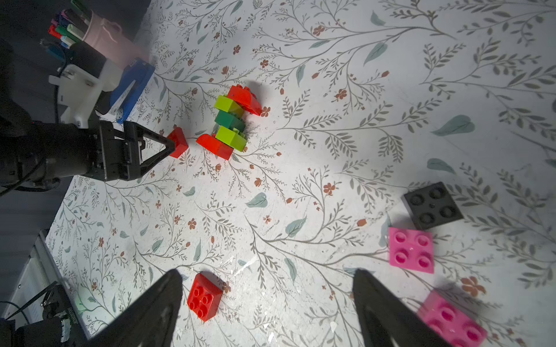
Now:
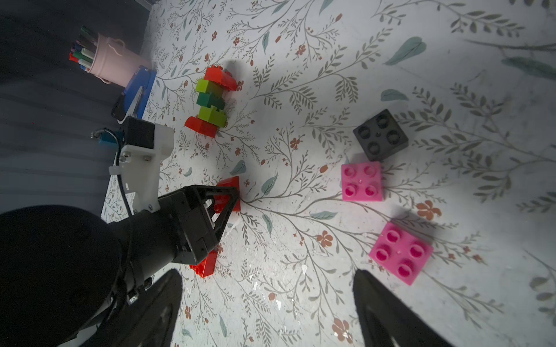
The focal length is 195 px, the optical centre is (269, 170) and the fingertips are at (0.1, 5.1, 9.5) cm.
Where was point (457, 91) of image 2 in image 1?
[504, 177]
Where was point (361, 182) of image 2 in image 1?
[412, 250]
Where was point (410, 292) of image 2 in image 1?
out of view
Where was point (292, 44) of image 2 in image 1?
[332, 86]
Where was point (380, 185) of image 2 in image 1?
[432, 257]
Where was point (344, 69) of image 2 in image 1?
[389, 126]
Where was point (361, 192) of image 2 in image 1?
[413, 260]
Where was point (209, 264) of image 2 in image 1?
[212, 305]
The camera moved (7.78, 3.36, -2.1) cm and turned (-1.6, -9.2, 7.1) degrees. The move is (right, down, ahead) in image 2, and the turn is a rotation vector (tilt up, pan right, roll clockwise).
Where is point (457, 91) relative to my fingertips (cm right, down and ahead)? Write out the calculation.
In image 1: (504, 177)
Lens distortion: small
With the camera's turn undone = (504, 177) rotated by (1.6, 9.2, -7.1) degrees = (599, 134)
Disparity in x = 599 - 457 = 142 px
Pixels from centre = 599 - 269 = 330 px
Depth = (focal length × move right - pixels from centre × move ahead) / disparity = (195 × 7.78 - 330 × (-2.1)) / 142 = (1517.1 - (-693)) / 142 = 2210.1 / 142 = 15.6 cm
Right of the camera ≈ 15.1 cm
Down from the camera ≈ -5.9 cm
Offset = (right, down, depth) - fingertips = (15.1, -5.9, 15.6) - (0.1, 5.1, 9.5) = (15.0, -11.0, 6.1) cm
Between the fingers? no
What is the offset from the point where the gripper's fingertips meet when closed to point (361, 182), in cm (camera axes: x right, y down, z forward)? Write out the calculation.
In image 1: (412, 250)
Lens distortion: small
With the camera's turn undone = (412, 250) rotated by (1.6, 9.2, -7.1) degrees = (475, 232)
Disparity in x = 475 - 361 = 114 px
Pixels from centre = 475 - 269 = 206 px
Depth = (focal length × move right - pixels from centre × move ahead) / disparity = (195 × 7.78 - 206 × (-2.1)) / 114 = (1517.1 - (-432.6)) / 114 = 1949.7 / 114 = 17.1 cm
Right of the camera = (x - centre x) × depth / focal length = (361 - 269) × 17.1 / 195 = 8.1 cm
Down from the camera = (y - centre y) × depth / focal length = (182 - 170) × 17.1 / 195 = 1.1 cm
Offset = (right, down, depth) - fingertips = (8.1, 1.1, 17.1) - (0.1, 5.1, 9.5) = (8.0, -4.0, 7.6) cm
Between the fingers? no
